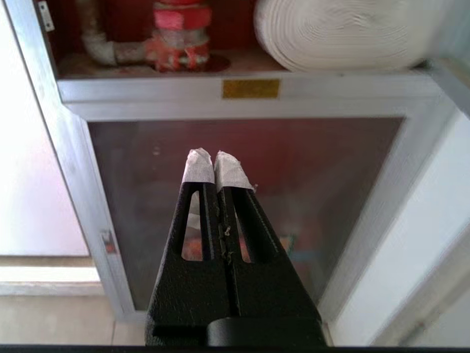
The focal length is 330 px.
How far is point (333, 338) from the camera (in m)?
1.048
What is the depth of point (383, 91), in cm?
51.0
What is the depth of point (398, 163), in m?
0.602
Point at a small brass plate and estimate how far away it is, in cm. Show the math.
Location: (250, 88)
Edges: (221, 89), (279, 88)
Apparent span = sqrt((279 - 221)^2 + (89 - 88)^2) = 58 px
Actual span: about 9.2 cm
Distance from the camera = focal length * actual span / apparent span = 330 * 9.2 / 58 = 52.3 cm
